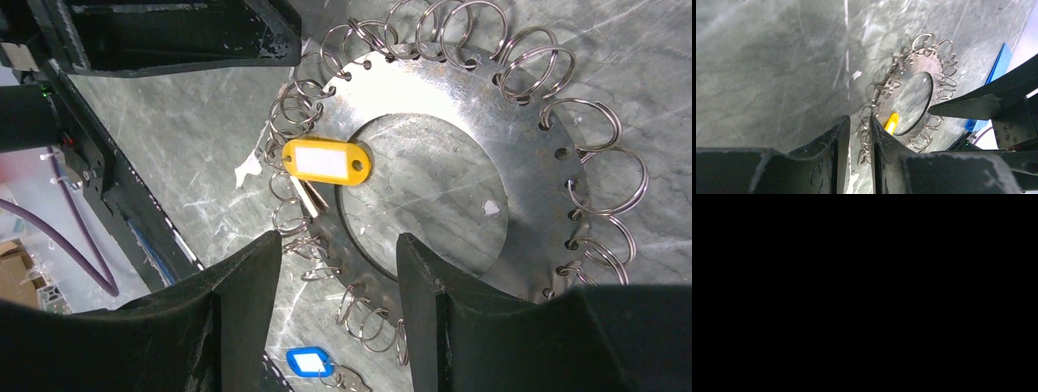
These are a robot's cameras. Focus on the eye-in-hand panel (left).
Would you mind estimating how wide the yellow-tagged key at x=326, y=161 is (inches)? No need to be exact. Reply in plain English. For the yellow-tagged key at x=326, y=161, the width is 1 inch.
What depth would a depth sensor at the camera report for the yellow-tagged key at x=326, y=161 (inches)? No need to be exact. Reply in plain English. From where the picture was taken, the yellow-tagged key at x=326, y=161 is about 7 inches away.
